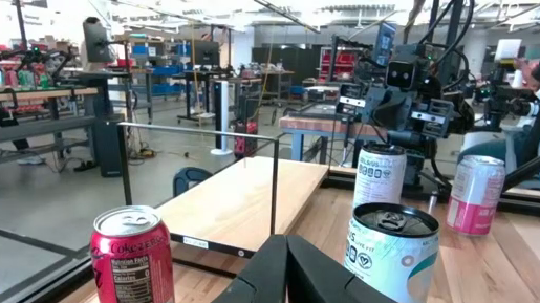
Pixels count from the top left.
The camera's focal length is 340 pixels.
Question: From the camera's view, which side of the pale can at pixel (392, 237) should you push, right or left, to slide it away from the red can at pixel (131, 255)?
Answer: Left.

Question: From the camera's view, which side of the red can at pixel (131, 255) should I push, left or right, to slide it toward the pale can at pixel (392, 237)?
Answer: Left.

